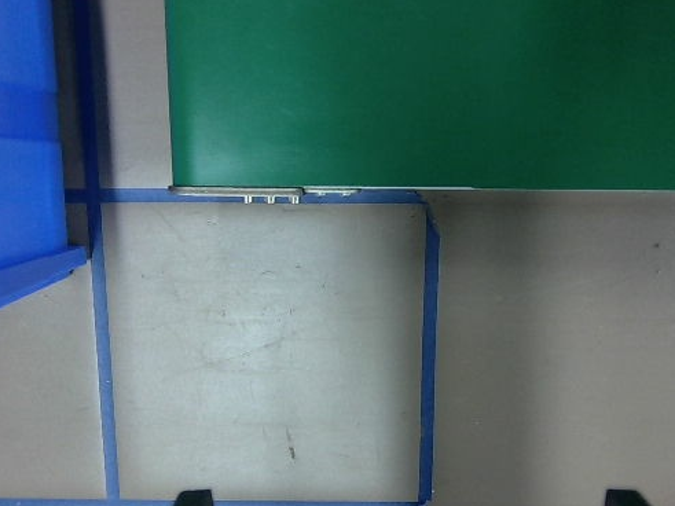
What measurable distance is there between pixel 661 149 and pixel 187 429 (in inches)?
15.32

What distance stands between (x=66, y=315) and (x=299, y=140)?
236mm

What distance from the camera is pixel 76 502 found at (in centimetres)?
51.2

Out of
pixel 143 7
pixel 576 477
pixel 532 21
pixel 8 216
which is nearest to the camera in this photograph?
pixel 532 21

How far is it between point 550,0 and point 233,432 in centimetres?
37.4

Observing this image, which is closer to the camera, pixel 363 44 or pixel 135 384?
pixel 363 44

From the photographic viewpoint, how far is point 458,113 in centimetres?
37.8

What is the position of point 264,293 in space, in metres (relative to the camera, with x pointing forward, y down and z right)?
(0.476, 0.030, -0.054)

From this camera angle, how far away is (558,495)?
19.21 inches

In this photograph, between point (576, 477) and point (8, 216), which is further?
point (576, 477)

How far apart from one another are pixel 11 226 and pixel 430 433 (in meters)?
0.33

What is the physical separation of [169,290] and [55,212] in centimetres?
9.5

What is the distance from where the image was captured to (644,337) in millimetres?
464

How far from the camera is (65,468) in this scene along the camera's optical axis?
1.664 ft

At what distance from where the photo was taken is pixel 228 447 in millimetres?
497

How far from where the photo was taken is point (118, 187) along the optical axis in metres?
0.47

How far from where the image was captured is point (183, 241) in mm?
473

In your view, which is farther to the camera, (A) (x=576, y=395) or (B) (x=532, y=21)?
(A) (x=576, y=395)

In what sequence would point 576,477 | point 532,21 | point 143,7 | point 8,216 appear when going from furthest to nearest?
point 576,477, point 143,7, point 8,216, point 532,21

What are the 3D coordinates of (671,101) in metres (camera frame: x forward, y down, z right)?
(0.369, -0.090, 0.198)

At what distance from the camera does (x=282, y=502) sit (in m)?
0.50

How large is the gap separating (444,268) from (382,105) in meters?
0.14

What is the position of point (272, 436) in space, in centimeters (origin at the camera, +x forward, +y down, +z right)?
(49.4, 14.3, -5.0)
